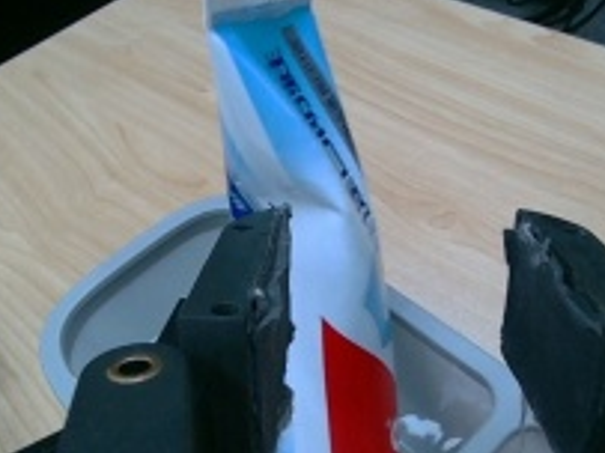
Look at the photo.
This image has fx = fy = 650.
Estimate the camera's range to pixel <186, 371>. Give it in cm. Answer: 7.1 cm
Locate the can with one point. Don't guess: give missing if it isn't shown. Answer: missing
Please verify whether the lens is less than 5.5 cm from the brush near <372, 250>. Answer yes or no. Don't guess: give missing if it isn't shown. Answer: missing
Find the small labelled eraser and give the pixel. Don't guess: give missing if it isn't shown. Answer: missing
